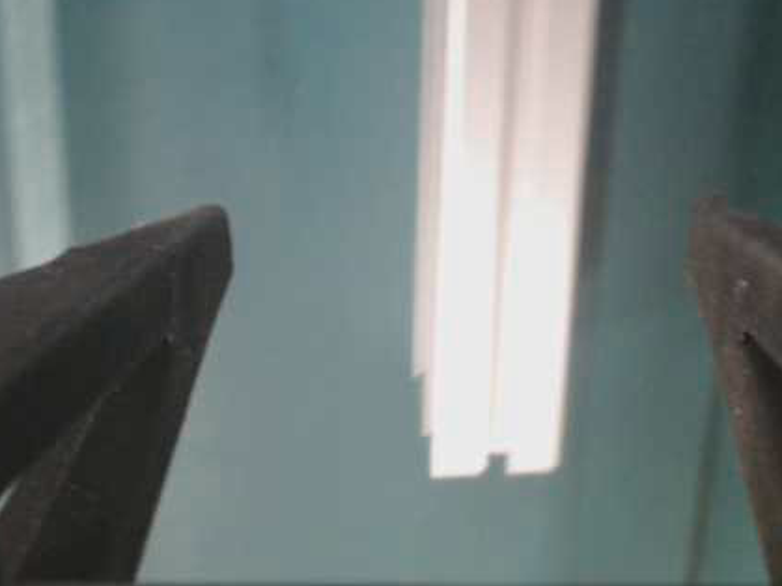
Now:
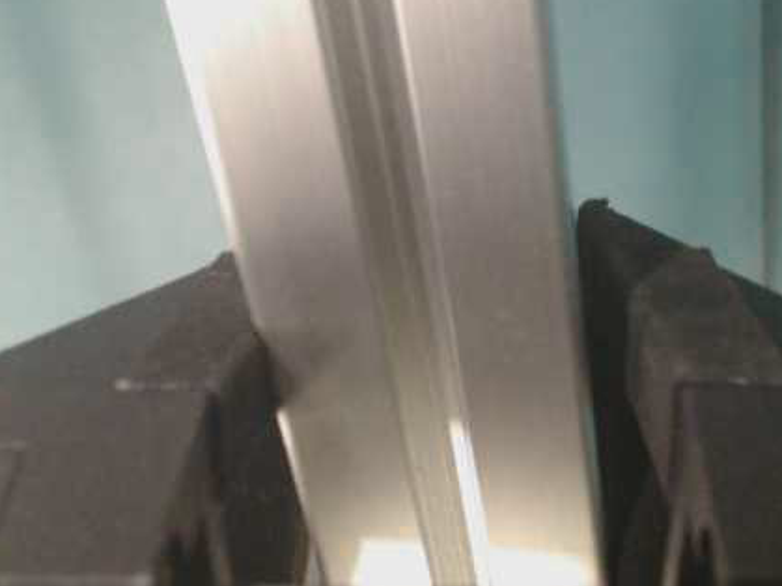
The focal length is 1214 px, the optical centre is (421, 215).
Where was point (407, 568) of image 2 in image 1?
out of view
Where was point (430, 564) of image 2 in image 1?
out of view
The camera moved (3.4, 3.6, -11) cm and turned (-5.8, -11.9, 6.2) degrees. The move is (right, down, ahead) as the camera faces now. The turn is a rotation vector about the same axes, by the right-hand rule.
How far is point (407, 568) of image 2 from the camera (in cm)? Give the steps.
Match in image 1: out of view, so can't triangulate
Depth ≈ 12.5 cm
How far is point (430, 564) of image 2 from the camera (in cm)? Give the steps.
Match in image 1: out of view, so can't triangulate
Depth ≈ 12.5 cm
